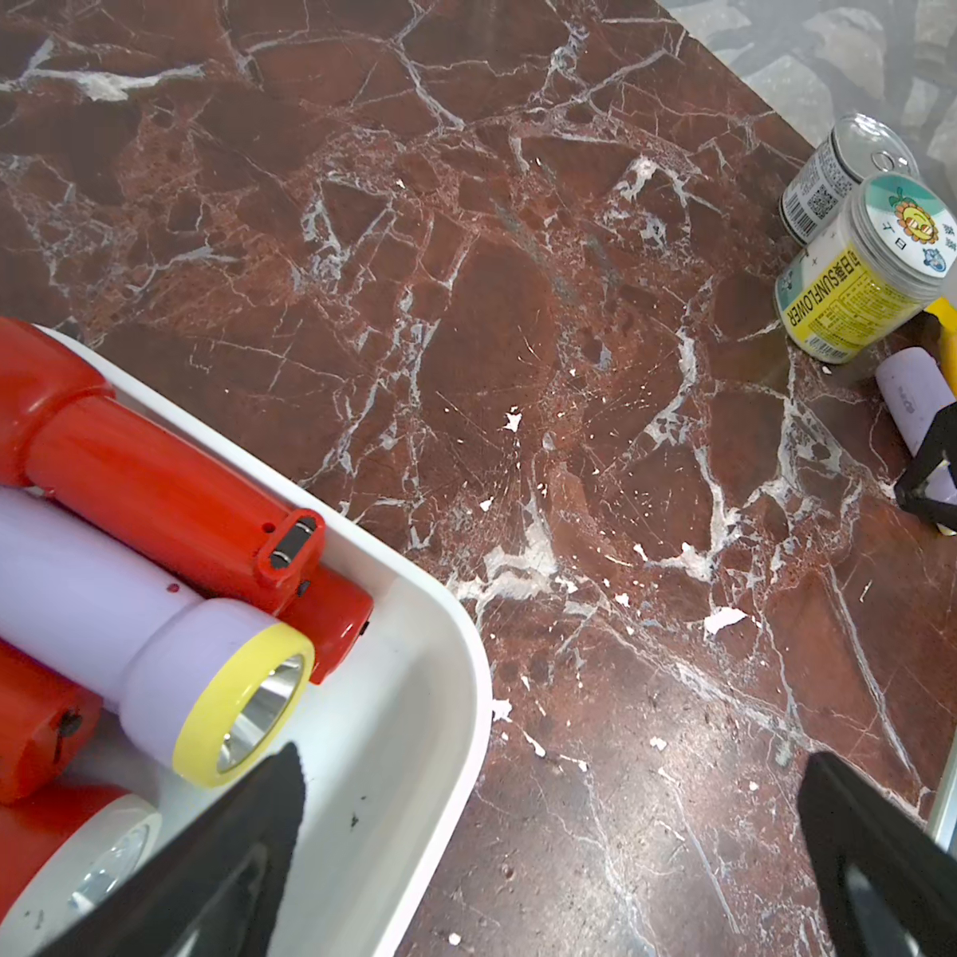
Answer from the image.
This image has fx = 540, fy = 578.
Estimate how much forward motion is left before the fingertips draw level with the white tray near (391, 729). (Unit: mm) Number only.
101
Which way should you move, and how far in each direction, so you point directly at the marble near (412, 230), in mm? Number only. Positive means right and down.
(-85, -64)
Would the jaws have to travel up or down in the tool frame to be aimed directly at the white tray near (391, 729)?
down
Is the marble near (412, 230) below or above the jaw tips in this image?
above
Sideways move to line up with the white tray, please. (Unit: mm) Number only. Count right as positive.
-69
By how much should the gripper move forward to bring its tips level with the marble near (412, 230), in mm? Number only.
298
